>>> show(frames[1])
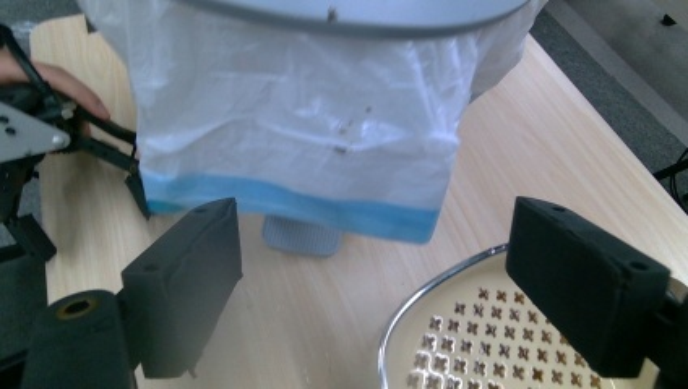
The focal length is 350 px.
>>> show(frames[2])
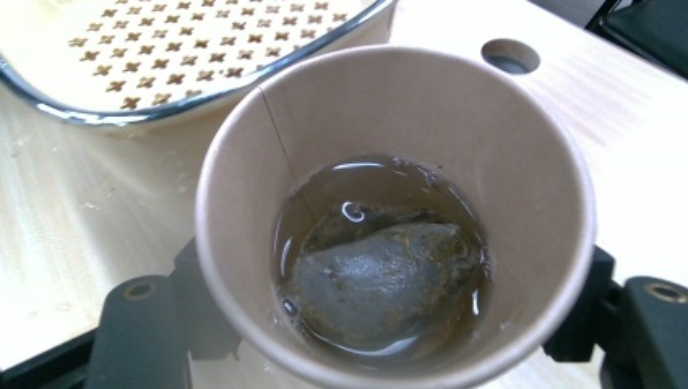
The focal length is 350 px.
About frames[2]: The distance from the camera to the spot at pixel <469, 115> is 0.092 m.
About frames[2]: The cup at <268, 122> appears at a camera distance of 0.089 m.
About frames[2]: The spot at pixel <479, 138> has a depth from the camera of 0.093 m.
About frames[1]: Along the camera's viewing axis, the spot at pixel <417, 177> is 0.134 m out.
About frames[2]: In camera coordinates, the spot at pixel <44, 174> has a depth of 0.239 m.
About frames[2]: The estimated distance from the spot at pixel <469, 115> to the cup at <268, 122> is 0.052 m.
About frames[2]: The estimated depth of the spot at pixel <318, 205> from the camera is 0.120 m.
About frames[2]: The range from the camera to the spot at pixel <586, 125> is 0.258 m.
